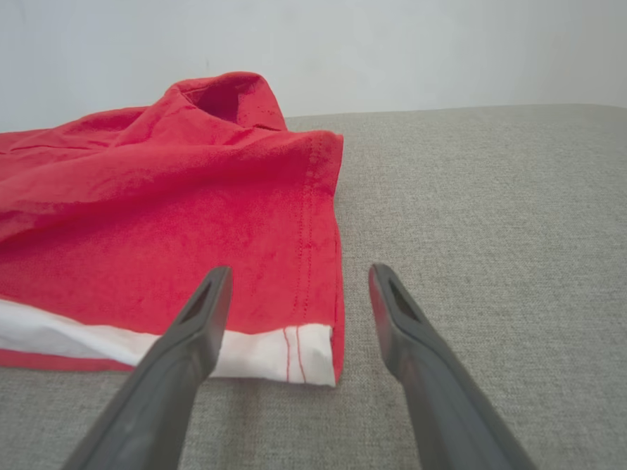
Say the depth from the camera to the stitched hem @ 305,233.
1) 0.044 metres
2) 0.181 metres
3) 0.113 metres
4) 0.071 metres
2
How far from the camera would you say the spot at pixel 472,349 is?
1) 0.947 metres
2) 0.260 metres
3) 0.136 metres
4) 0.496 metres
3
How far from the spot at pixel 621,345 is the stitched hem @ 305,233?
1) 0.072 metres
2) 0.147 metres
2
